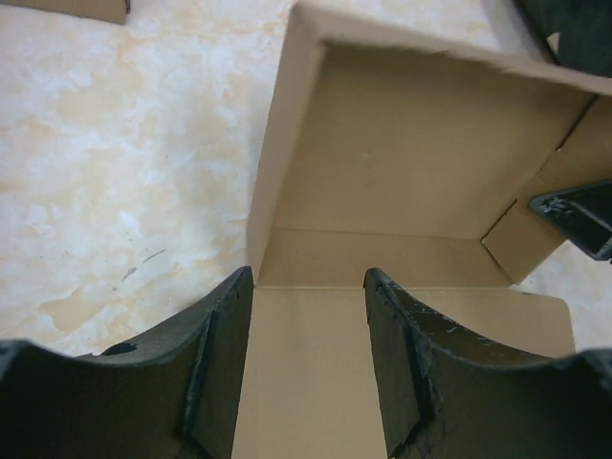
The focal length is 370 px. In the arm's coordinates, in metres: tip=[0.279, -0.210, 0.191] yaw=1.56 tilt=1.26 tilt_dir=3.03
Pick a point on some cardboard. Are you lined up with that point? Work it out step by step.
Cardboard: pixel (118, 16)
Where the gripper would land, going straight down: (260, 326)
Offset right in the picture ≈ -0.149 m
Offset up in the picture ≈ 0.276 m
Picture right, in the arm's axes = (cos(yaw), sin(yaw)) = (cos(1.56), sin(1.56)) = (0.011, 1.000)
Picture up, in the arm's axes = (-sin(yaw), cos(yaw)) = (-1.000, 0.011)
Move = offset right × picture right + offset up × picture up = -0.149 × (0.011, 1.000) + 0.276 × (-1.000, 0.011) = (-0.278, -0.146) m
New position = tip + move = (0.279, -0.210) + (-0.278, -0.146) = (0.001, -0.356) m
Length of the move = √((-0.278)² + (-0.146)²) = 0.314 m
Lined up (within 0.02 m)? 0.314 ≥ 0.02, so no
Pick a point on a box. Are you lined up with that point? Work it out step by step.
Box: pixel (411, 143)
Where the gripper would land, going straight down: (260, 326)
Offset right in the picture ≈ 0.096 m
Offset up in the picture ≈ 0.127 m
Picture right, in the arm's axes = (cos(yaw), sin(yaw)) = (cos(1.56), sin(1.56)) = (0.011, 1.000)
Picture up, in the arm's axes = (-sin(yaw), cos(yaw)) = (-1.000, 0.011)
Move = offset right × picture right + offset up × picture up = 0.096 × (0.011, 1.000) + 0.127 × (-1.000, 0.011) = (-0.126, 0.097) m
New position = tip + move = (0.279, -0.210) + (-0.126, 0.097) = (0.153, -0.113) m
Length of the move = √((-0.126)² + 0.097²) = 0.159 m
Lined up (within 0.02 m)? 0.159 ≥ 0.02, so no
